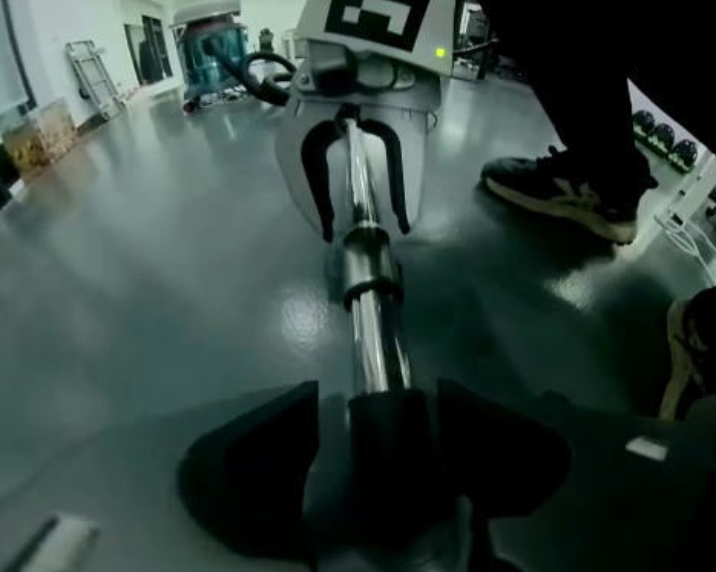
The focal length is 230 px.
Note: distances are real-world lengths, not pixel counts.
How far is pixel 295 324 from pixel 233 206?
0.750ft

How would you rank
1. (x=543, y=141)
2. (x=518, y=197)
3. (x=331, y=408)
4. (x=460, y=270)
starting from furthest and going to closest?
1. (x=543, y=141)
2. (x=518, y=197)
3. (x=460, y=270)
4. (x=331, y=408)

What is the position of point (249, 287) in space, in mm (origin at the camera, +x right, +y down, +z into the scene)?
(-116, 2, 237)

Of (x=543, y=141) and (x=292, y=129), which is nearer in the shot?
(x=292, y=129)

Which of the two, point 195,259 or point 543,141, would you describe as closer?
point 195,259

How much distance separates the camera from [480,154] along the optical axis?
0.434 meters

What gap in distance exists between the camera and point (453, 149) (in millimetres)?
441

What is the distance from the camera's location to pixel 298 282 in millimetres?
239

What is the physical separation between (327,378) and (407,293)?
0.111 m

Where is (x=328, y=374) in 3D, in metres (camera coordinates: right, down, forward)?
(-0.025, 0.073, 0.186)

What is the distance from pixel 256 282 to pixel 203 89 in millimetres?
1079

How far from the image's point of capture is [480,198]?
0.330 meters

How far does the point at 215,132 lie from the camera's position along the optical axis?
534mm

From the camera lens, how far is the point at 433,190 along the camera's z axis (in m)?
0.339

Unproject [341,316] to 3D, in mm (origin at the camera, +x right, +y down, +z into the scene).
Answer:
(-16, 29, 215)

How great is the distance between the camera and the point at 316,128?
146mm

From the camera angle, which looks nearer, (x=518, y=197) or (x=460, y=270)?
(x=460, y=270)

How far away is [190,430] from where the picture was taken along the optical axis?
0.514ft

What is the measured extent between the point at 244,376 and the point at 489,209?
0.382m

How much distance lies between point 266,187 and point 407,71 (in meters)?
0.289

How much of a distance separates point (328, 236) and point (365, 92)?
114 millimetres

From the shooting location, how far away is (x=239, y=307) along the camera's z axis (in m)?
0.224

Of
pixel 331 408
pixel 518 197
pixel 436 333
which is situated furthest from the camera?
pixel 518 197
